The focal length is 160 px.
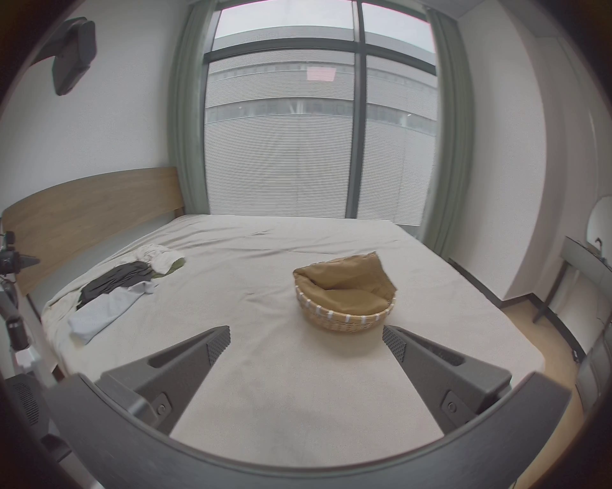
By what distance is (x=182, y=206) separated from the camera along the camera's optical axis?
1.341 meters

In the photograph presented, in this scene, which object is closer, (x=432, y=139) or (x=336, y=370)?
(x=336, y=370)

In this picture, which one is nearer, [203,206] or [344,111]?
[344,111]

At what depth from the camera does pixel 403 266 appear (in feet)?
2.209

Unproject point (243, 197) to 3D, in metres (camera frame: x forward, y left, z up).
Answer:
(1.463, 0.586, 0.447)

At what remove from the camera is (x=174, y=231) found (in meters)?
0.958

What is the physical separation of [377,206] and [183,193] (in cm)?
181.1

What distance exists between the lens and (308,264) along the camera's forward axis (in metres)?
0.673

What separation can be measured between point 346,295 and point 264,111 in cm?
158.7

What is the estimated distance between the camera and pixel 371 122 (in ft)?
3.660

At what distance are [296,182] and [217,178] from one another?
75.8 centimetres

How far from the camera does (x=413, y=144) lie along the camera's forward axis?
1148 millimetres

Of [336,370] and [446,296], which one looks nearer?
[336,370]

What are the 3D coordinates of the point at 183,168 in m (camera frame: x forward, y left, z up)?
(1.193, 1.097, 0.685)

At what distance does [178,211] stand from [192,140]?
26.53 inches

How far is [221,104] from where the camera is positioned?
1.141 metres

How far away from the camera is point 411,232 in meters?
1.461

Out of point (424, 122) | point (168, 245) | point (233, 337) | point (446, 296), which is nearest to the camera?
point (233, 337)

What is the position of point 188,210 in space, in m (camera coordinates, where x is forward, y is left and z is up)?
(1.379, 1.129, 0.334)

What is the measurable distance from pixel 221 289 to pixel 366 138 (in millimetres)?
1450

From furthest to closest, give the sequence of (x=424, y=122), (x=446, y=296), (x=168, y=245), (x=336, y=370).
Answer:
(x=424, y=122) → (x=168, y=245) → (x=446, y=296) → (x=336, y=370)

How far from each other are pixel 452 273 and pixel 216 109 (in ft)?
7.048

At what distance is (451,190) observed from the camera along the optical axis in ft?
3.750
